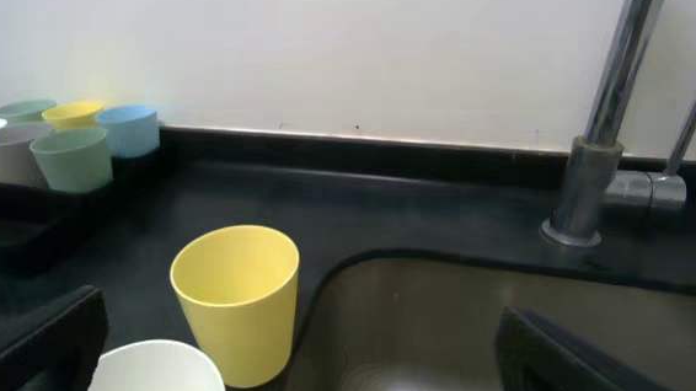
To be level with the faucet at (616, 87), the gripper must still advance 0.27 m.
Horizontally, the faucet at (616, 87) is offset from the gripper to the right.
